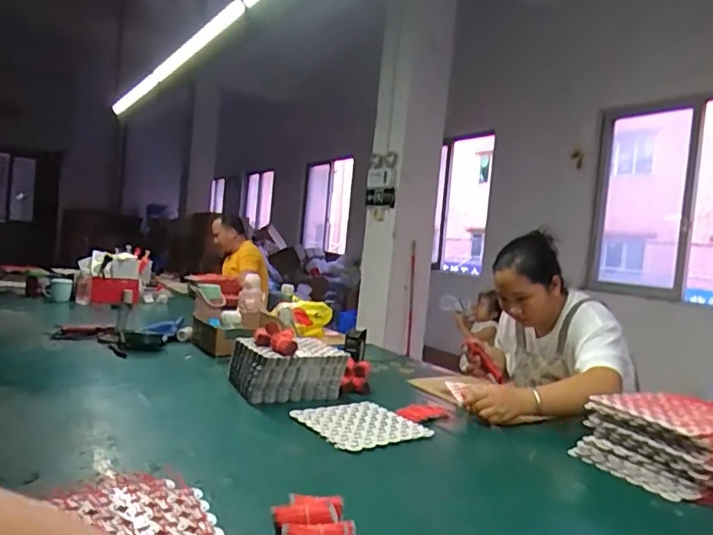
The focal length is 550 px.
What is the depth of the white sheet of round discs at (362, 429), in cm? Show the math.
Endpoints: (289, 412), (434, 434)
Actual size ≈ 29.2 cm
Apparent size = √((434 − 289)² + (434 − 412)²) = 147 px
Distance = focal length × actual size / apparent size = 550 × 29.2 / 147 = 109.3 cm
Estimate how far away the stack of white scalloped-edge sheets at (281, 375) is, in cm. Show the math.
Endpoints: (228, 370), (344, 372)
Actual size ≈ 27.7 cm
Apparent size = √((344 − 228)² + (372 − 370)²) = 116 px
Distance = focal length × actual size / apparent size = 550 × 27.7 / 116 = 131.3 cm
